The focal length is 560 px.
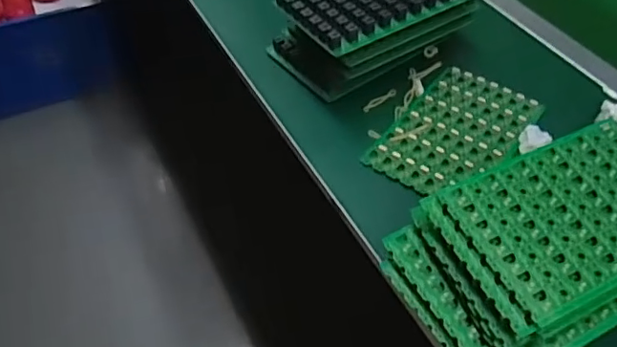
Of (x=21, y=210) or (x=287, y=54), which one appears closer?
(x=287, y=54)

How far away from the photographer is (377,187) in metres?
0.527

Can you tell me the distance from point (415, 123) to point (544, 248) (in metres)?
0.220

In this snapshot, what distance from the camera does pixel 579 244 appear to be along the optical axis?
15.16 inches

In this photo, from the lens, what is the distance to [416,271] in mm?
418

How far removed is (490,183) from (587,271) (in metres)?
0.094

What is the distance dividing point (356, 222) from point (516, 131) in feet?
0.650

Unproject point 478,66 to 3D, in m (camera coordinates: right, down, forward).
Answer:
(0.215, -0.135, 0.678)

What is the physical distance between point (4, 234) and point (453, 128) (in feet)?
4.300

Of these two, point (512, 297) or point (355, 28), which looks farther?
point (355, 28)

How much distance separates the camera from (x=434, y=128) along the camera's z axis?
22.25 inches

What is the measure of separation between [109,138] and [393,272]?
4.436ft

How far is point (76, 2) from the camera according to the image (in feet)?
5.688

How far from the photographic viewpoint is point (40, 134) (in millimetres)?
1606

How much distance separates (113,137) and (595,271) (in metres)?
1.462

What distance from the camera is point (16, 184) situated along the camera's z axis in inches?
60.74

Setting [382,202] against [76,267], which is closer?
[382,202]

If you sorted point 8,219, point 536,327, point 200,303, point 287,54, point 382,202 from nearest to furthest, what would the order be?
point 536,327 → point 382,202 → point 287,54 → point 200,303 → point 8,219

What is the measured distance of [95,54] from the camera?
161.9cm

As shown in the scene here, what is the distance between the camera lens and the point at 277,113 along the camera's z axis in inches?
23.35

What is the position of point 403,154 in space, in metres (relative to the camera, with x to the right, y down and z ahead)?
(0.095, -0.019, 0.544)

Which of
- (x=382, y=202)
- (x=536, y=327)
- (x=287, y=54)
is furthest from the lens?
(x=287, y=54)

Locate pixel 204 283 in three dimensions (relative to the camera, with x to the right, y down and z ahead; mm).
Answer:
(-228, 245, 1289)
